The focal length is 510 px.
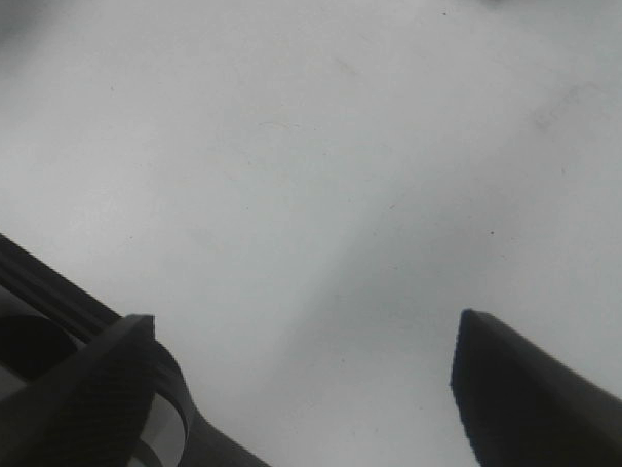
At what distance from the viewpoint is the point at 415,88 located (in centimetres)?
35.2

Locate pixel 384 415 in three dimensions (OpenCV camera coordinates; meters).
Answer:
(0.049, 0.122, 0.352)

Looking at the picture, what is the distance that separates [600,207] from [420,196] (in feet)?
0.425

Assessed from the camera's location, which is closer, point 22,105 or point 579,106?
point 22,105

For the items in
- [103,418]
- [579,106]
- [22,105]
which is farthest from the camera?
[579,106]

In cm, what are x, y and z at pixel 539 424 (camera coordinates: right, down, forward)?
(3.7, 3.1, 8.6)

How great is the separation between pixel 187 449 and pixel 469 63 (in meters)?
0.321

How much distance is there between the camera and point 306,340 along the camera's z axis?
0.347m

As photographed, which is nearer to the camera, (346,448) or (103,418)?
(103,418)

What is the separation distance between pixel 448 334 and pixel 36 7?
348mm

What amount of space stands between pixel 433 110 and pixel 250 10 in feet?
0.463

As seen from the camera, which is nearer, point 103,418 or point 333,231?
point 103,418

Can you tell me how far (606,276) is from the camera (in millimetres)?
367

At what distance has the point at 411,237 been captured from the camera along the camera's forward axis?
353mm

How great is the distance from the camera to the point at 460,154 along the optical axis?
14.00 inches

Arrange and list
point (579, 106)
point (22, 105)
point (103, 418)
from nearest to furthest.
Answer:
point (103, 418) → point (22, 105) → point (579, 106)

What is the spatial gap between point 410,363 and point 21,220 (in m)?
0.272

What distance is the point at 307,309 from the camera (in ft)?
1.137

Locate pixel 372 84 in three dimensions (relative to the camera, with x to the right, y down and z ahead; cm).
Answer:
(4.2, -10.2, 34.9)

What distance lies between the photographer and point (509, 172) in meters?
0.359

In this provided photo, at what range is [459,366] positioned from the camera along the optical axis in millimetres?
120

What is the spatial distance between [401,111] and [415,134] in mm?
19

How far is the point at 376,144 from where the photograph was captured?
350 millimetres
